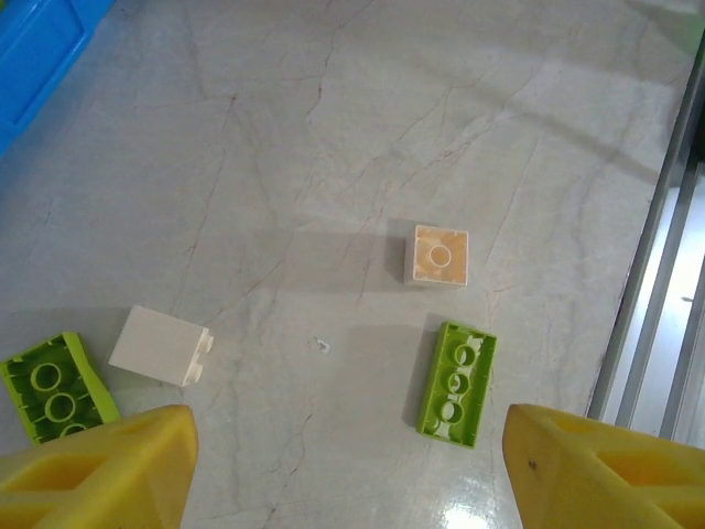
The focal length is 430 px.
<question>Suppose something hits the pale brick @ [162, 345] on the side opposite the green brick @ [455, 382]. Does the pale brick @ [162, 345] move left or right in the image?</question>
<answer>right</answer>
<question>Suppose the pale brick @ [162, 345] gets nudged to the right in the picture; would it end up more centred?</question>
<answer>yes</answer>
